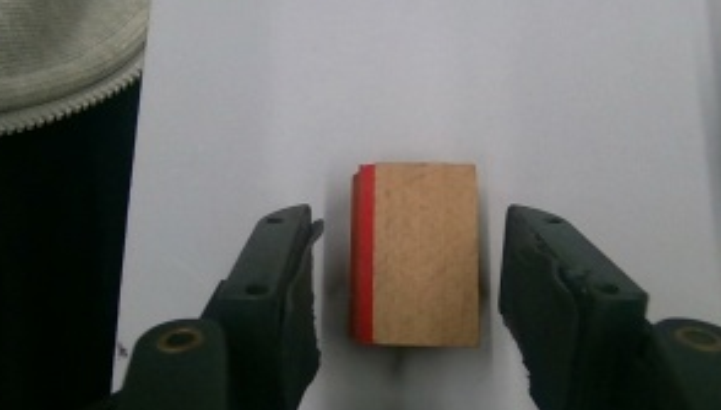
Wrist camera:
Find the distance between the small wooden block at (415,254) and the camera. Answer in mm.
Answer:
102 mm
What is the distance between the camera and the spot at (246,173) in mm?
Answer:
125 mm
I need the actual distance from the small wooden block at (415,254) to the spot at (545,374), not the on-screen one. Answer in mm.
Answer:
33 mm
